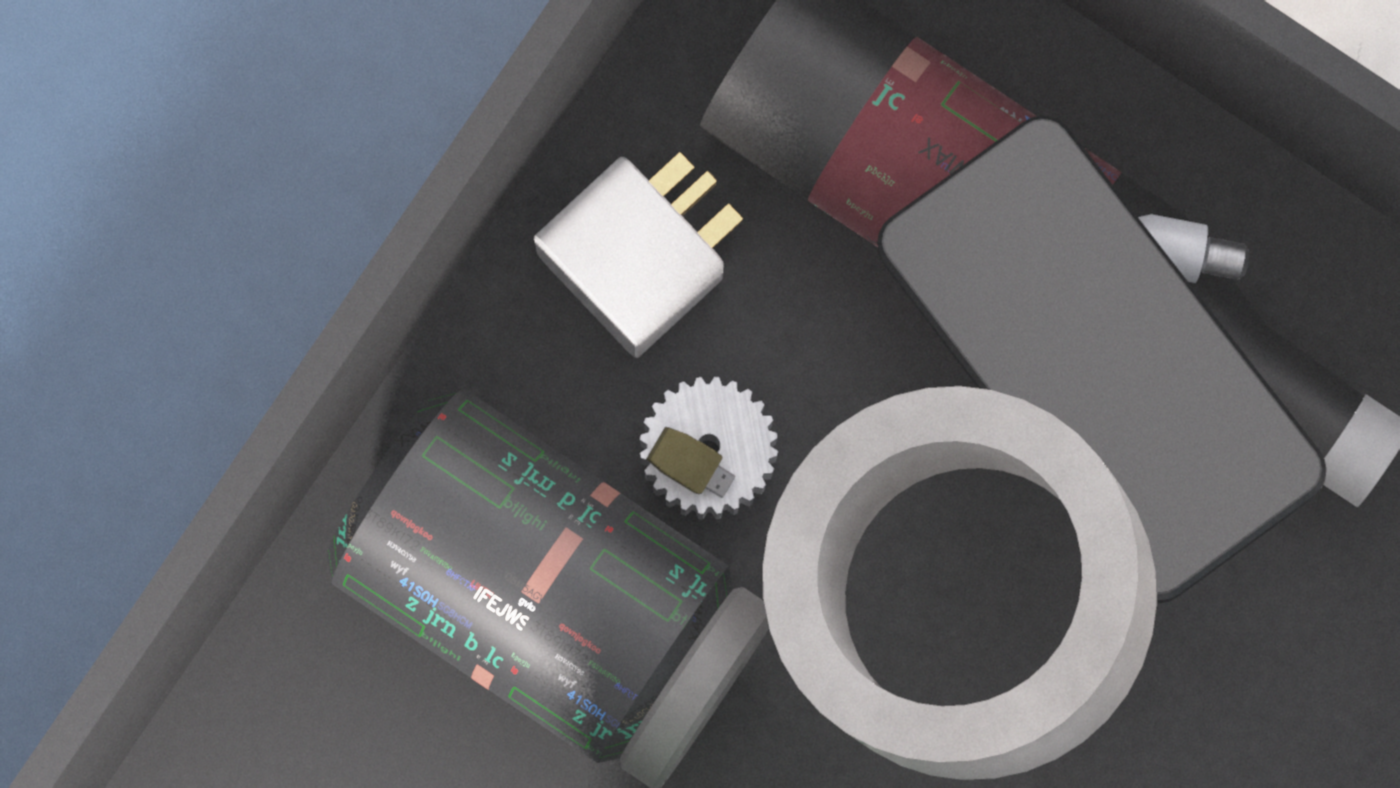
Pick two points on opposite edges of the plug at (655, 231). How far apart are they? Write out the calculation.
Actual size ≈ 5.6 cm
Edge pixels: (581, 301), (714, 177)
Apparent size = √((714 - 581)² + (301 - 177)²) = 182 px
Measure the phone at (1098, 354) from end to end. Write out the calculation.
Actual size ≈ 14.2 cm
Edge pixels: (955, 170), (1247, 546)
Apparent size = √((1247 - 955)² + (546 - 170)²) = 476 px
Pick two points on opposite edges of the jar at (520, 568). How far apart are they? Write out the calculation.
Actual size ≈ 12.3 cm
Edge pixels: (374, 470), (719, 702)
Apparent size = √((719 - 374)² + (702 - 470)²) = 416 px
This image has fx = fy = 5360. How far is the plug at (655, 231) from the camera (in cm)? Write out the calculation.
Depth = focal length · actual size / apparent size = 5360 · 5.6 / 182 = 164.9 cm
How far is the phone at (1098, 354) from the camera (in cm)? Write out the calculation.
Depth = focal length · actual size / apparent size = 5360 · 14.2 / 476 = 159.9 cm
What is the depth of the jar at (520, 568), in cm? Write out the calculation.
Depth = focal length · actual size / apparent size = 5360 · 12.3 / 416 = 158.5 cm
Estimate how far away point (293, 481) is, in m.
1.607
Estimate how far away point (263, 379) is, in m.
1.663
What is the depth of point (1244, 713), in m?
1.650
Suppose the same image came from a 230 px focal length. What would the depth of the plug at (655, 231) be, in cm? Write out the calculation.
Depth = focal length · actual size / apparent size = 230 · 5.6 / 182 = 7.1 cm
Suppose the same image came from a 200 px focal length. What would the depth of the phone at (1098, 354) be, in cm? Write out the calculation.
Depth = focal length · actual size / apparent size = 200 · 14.2 / 476 = 6.0 cm
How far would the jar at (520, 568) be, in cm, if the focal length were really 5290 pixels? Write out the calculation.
Depth = focal length · actual size / apparent size = 5290 · 12.3 / 416 = 156.4 cm
